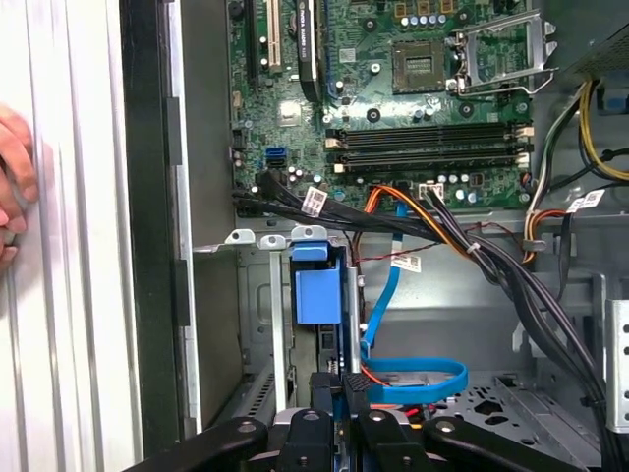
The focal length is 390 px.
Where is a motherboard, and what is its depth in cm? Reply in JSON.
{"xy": [350, 103], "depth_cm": 32.4}
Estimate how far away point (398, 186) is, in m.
0.30
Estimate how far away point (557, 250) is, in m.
0.28
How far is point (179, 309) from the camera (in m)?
0.18
